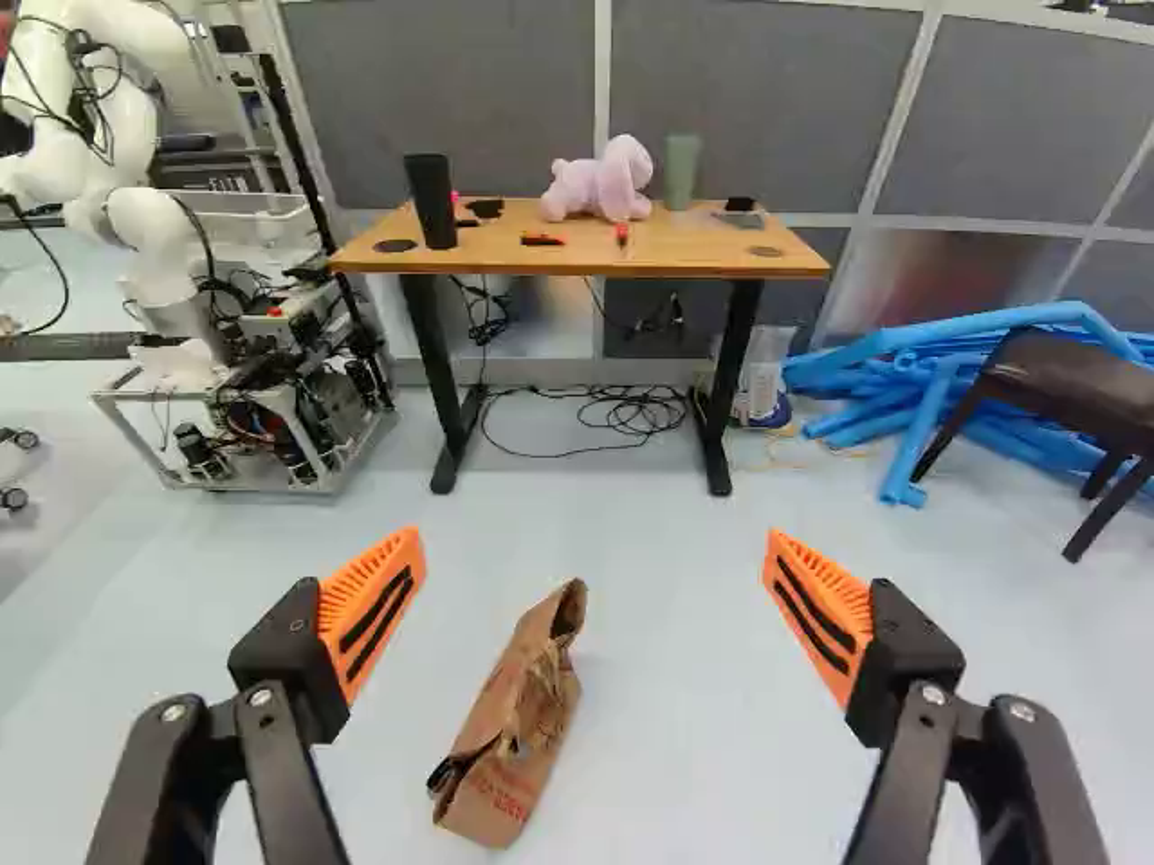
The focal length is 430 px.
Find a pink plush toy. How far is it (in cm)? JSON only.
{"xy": [599, 181], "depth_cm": 105.1}
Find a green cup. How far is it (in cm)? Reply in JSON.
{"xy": [680, 173], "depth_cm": 116.4}
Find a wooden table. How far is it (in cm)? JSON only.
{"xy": [695, 256], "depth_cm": 92.0}
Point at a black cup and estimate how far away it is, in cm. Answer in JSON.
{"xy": [431, 200], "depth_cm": 81.2}
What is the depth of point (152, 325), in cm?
88.6
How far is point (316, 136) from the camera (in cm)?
113.3
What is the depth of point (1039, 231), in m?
1.341
